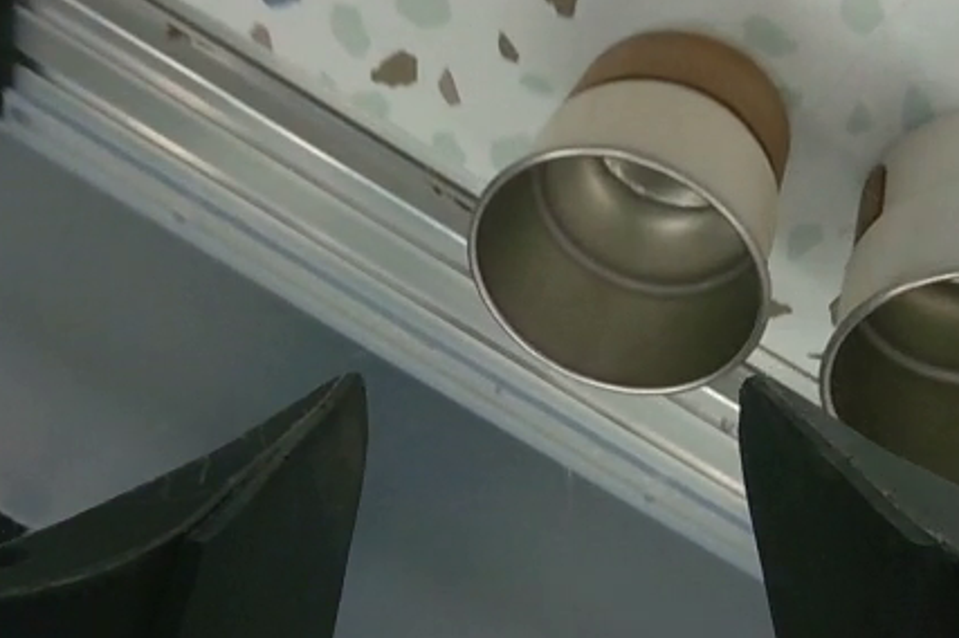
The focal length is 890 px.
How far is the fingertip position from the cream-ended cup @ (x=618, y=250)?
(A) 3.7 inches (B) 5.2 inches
B
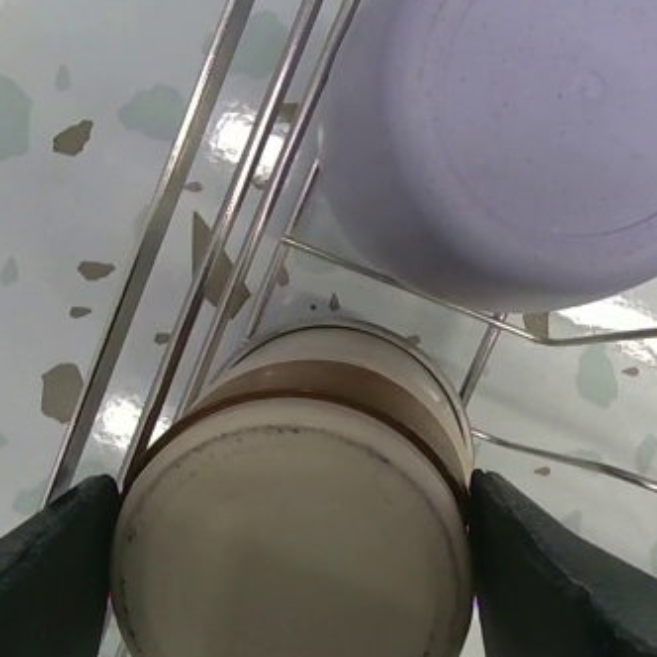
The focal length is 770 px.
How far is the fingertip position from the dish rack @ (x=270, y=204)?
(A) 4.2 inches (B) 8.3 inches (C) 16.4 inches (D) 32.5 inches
A
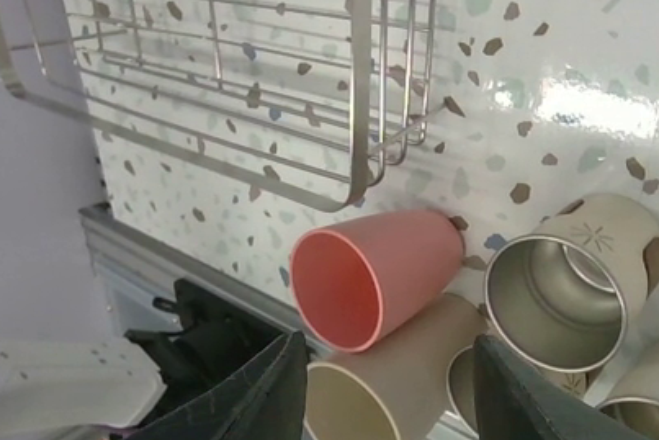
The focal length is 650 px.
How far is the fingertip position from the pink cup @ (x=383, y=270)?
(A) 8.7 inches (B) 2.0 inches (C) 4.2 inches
A
